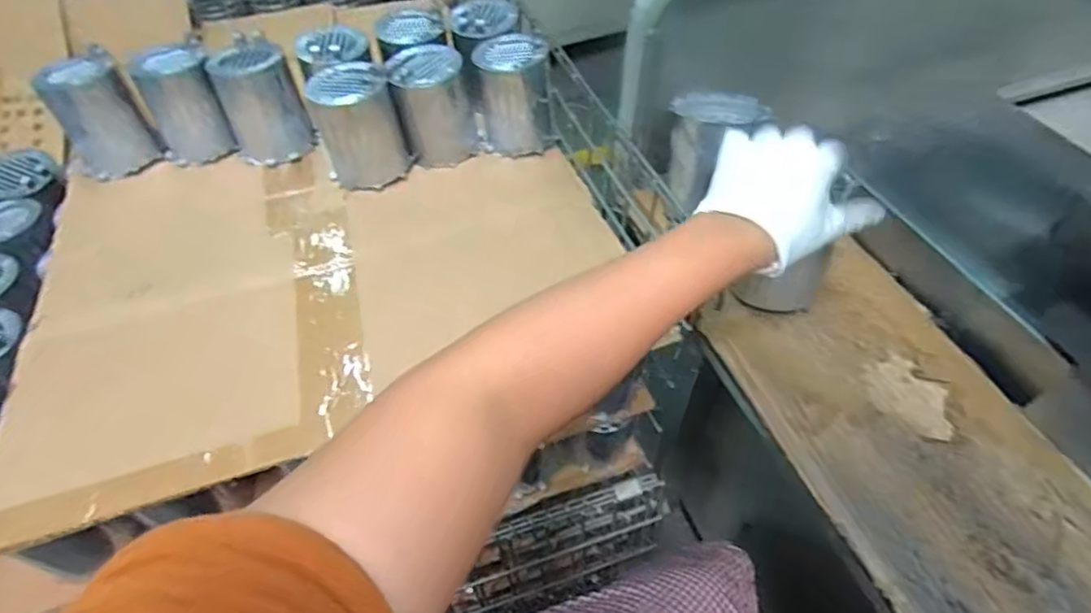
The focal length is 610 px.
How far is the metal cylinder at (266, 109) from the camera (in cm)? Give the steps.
Endpoints: (236, 41), (285, 163)
Real size: about 16.2 cm
Size in pixels = sqrt((285 - 236)^2 + (163 - 41)^2) = 131 px
Distance = focal length * real size / size in pixels = 610 * 16.2 / 131 = 75.4 cm
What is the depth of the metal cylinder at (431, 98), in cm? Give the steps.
Endpoints: (420, 45), (443, 167)
Real size: about 15.1 cm
Size in pixels = sqrt((443 - 420)^2 + (167 - 45)^2) = 124 px
Distance = focal length * real size / size in pixels = 610 * 15.1 / 124 = 74.3 cm
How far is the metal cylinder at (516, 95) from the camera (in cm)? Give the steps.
Endpoints: (508, 33), (514, 157)
Real size: about 15.3 cm
Size in pixels = sqrt((514 - 508)^2 + (157 - 33)^2) = 124 px
Distance = focal length * real size / size in pixels = 610 * 15.3 / 124 = 75.3 cm
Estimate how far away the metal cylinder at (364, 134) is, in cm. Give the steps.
Endpoints: (338, 64), (377, 189)
Real size: about 15.5 cm
Size in pixels = sqrt((377 - 338)^2 + (189 - 64)^2) = 131 px
Distance = focal length * real size / size in pixels = 610 * 15.5 / 131 = 72.2 cm
